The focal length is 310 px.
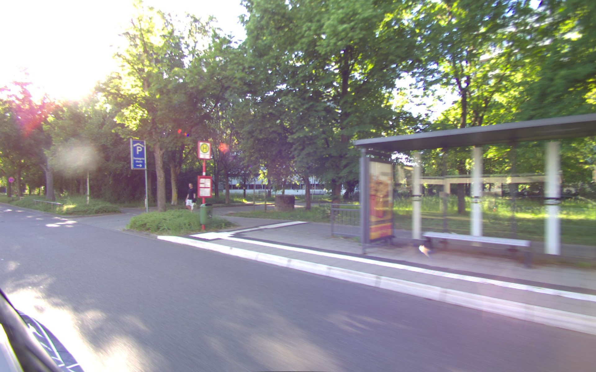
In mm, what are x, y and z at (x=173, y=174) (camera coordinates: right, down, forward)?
(-9155, -770, 23607)

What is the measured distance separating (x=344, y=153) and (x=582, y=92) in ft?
25.7

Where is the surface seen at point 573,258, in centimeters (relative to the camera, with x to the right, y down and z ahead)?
(554, 141, 614)

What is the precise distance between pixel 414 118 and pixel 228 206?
17.2 metres

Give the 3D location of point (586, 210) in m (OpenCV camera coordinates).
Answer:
(14.56, 1.25, 15.39)

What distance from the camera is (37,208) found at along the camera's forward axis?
25688 mm

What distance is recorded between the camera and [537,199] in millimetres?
29973

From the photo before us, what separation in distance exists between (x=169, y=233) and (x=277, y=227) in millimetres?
3805

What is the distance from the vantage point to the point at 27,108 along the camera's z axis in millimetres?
27388

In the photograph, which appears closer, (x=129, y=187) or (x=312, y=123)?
(x=312, y=123)

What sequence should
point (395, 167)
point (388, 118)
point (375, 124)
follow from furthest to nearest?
point (375, 124) → point (388, 118) → point (395, 167)

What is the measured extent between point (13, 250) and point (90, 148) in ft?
45.4

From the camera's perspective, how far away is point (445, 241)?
7921 millimetres

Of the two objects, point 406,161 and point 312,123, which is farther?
point 406,161

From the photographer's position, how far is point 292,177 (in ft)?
56.5

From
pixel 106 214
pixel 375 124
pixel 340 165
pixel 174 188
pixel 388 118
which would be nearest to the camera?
pixel 388 118

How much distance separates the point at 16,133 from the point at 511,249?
102 ft

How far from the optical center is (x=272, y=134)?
43.2ft

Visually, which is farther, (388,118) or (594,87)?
(388,118)

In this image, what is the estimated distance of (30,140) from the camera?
1009 inches

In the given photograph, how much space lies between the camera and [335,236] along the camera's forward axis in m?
9.23

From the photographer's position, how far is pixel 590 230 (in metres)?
9.46

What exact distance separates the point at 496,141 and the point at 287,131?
1030 centimetres
